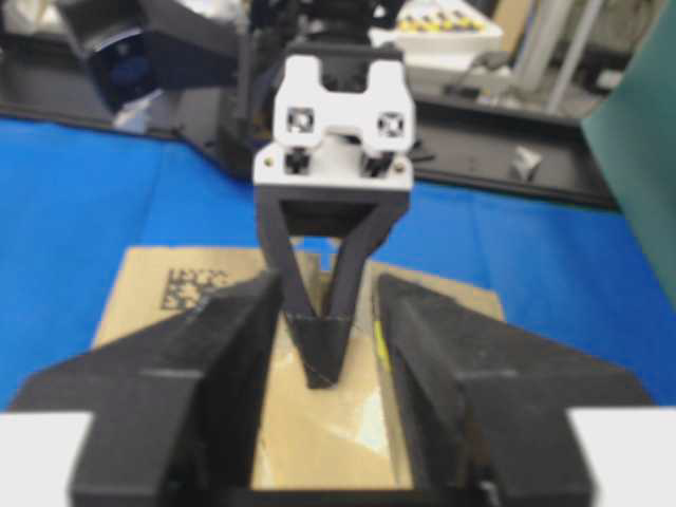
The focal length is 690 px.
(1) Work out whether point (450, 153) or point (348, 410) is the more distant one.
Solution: Point (450, 153)
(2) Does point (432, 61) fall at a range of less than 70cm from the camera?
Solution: No
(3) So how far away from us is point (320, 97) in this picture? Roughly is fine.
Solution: 23cm
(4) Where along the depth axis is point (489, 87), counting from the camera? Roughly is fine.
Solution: 107cm
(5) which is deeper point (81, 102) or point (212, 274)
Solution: Point (81, 102)
